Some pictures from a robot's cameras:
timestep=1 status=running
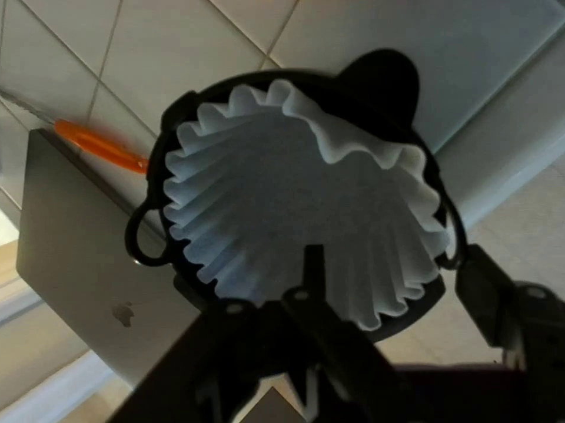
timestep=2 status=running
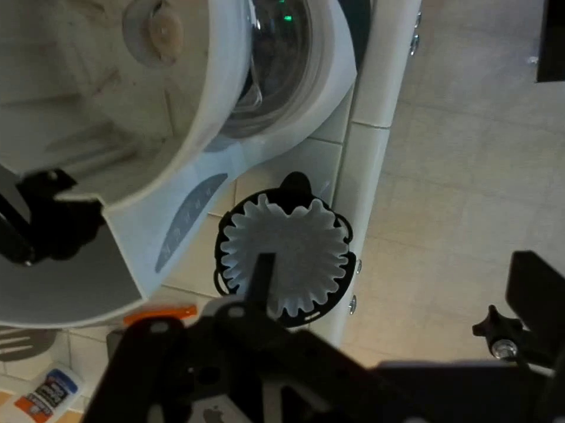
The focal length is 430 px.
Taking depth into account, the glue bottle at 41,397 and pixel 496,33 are 135 centimeters apart.
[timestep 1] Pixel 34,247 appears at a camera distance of 47 centimeters.
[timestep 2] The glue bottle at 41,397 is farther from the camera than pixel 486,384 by 51 centimeters.
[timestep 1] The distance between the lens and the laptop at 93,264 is 42 centimeters.
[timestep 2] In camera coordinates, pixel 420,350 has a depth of 163 centimeters.
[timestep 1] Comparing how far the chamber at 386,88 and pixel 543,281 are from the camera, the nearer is the chamber at 386,88.
